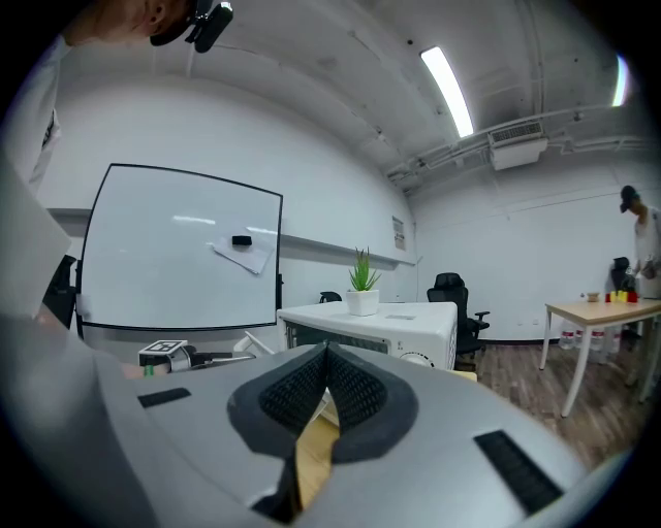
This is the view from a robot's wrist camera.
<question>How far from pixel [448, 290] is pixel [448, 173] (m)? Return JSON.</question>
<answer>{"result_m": 2.35}</answer>
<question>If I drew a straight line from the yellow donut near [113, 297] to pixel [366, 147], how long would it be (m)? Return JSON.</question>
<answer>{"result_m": null}</answer>
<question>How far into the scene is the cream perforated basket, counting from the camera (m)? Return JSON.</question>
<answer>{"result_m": null}</answer>
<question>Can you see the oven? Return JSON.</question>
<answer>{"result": true}</answer>
